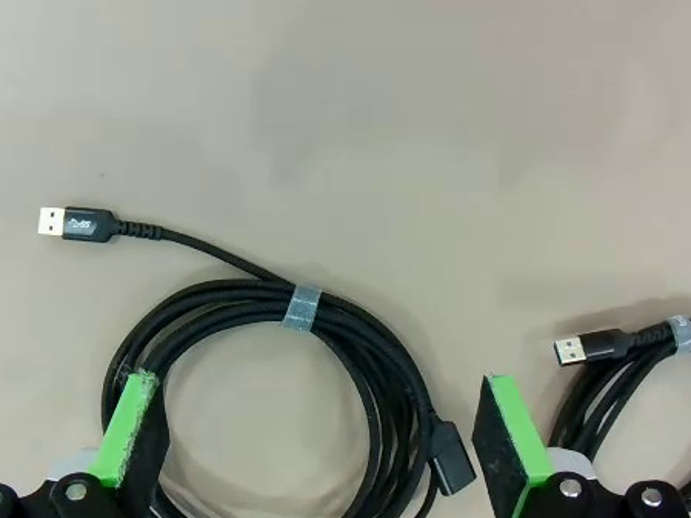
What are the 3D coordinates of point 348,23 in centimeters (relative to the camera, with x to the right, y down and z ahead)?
(0.3, -10.1, 22.5)

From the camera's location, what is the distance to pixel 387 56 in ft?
0.75

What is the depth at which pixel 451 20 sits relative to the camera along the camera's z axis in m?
0.23

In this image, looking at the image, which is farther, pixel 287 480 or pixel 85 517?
pixel 287 480

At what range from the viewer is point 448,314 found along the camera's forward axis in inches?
9.53

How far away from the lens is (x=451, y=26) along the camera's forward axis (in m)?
0.23

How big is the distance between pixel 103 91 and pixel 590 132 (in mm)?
220

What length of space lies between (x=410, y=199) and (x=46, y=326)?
177 millimetres

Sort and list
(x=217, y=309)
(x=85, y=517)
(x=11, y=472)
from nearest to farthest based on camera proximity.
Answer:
1. (x=85, y=517)
2. (x=217, y=309)
3. (x=11, y=472)

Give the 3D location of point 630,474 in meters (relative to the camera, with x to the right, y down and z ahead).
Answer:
(0.155, 0.115, 0.258)

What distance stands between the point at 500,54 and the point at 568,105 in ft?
0.13

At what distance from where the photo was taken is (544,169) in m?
0.24

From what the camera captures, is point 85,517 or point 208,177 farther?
point 208,177

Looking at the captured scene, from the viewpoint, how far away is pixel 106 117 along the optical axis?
8.84 inches

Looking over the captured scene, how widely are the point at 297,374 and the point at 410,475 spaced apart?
68mm

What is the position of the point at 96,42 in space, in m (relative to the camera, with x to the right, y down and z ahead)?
(-0.111, -0.098, 0.220)

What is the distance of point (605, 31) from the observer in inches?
9.06

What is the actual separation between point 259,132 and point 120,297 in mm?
95

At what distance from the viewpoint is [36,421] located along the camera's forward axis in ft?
0.79

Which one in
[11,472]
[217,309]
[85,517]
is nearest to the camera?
[85,517]

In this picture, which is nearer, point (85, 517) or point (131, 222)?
point (85, 517)

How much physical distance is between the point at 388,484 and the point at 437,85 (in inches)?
7.00

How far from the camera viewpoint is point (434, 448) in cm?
23.0
